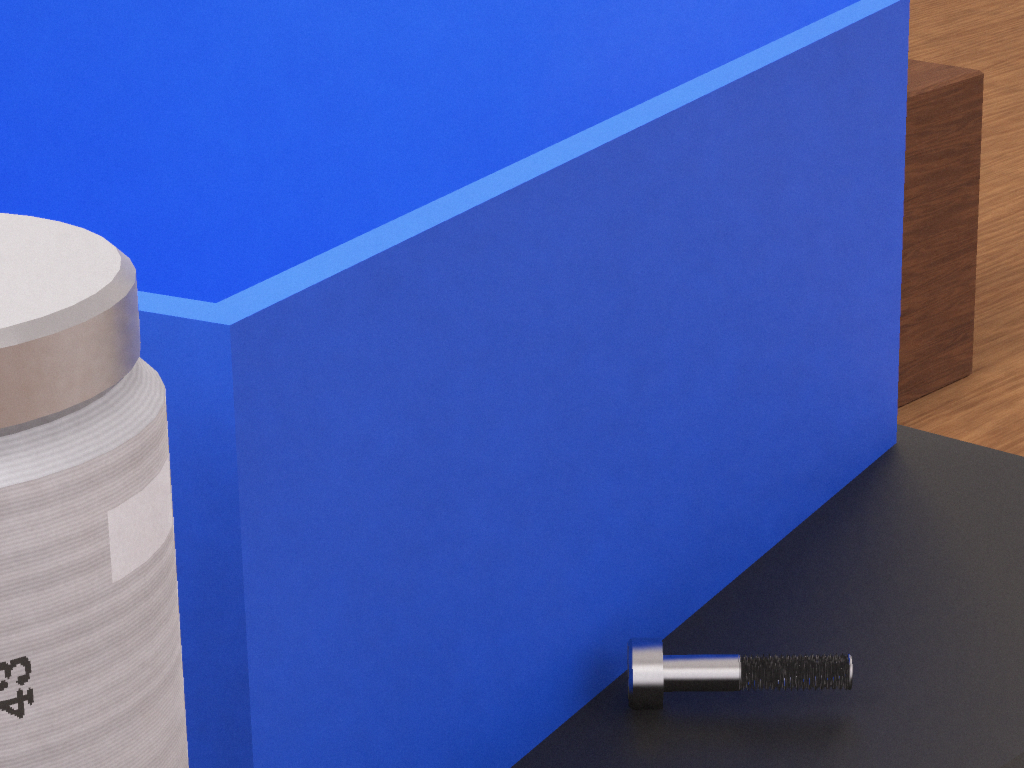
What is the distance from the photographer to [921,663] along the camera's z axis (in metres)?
0.60

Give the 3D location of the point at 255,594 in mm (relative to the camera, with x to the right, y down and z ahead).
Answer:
(-43, 35, 462)

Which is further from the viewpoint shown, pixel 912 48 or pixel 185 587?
pixel 912 48

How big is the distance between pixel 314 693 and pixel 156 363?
7.0cm

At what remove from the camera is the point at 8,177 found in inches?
33.14

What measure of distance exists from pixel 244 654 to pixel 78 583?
0.298 feet

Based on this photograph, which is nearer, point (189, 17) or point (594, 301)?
point (594, 301)

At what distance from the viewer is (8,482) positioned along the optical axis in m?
0.36

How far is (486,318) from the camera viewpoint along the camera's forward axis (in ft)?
1.70

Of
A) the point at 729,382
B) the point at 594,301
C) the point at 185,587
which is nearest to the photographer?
the point at 185,587

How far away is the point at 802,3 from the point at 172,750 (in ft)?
1.15

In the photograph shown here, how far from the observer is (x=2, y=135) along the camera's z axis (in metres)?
0.84

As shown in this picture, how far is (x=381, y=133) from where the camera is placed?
2.525 feet

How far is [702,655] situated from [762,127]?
12.4cm

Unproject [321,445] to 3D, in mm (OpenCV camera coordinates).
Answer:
(-33, 11, 473)

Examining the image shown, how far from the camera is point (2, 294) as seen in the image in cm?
37.7

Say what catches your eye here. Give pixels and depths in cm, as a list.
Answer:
- bolt [724, 672]: 57.4 cm

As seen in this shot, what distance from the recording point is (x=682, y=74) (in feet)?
2.36
